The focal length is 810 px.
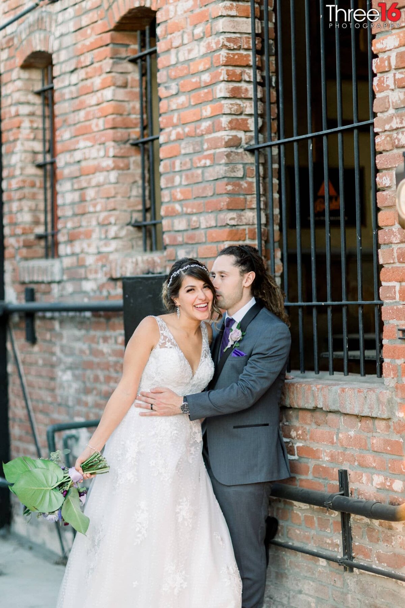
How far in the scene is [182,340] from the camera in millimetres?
4117

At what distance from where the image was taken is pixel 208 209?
15.7ft

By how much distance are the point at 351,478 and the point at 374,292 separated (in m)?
0.93

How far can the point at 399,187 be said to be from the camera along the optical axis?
2992mm

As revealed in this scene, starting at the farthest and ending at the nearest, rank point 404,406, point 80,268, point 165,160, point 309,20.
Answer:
point 80,268
point 165,160
point 309,20
point 404,406

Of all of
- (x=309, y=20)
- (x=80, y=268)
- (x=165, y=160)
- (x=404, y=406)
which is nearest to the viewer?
(x=404, y=406)

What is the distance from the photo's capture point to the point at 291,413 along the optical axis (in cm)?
431

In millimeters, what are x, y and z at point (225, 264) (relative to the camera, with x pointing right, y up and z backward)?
(120, 200, -4105)

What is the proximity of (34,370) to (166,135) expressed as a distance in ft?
9.37

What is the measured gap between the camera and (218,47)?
4648mm

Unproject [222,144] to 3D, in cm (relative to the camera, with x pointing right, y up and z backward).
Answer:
(12, 92, -466)

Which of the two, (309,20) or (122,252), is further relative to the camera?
(122,252)

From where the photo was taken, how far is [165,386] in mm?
4059

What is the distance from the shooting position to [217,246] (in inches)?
186

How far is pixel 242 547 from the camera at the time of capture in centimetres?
401

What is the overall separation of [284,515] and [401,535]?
84 cm

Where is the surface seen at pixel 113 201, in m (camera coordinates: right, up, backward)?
(-0.65, 0.76, -5.93)

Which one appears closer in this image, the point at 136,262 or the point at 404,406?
the point at 404,406

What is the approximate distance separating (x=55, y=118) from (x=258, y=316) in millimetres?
3426

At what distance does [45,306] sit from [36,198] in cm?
119

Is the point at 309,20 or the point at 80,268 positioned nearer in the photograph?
the point at 309,20

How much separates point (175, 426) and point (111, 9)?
10.6ft

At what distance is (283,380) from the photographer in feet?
13.4
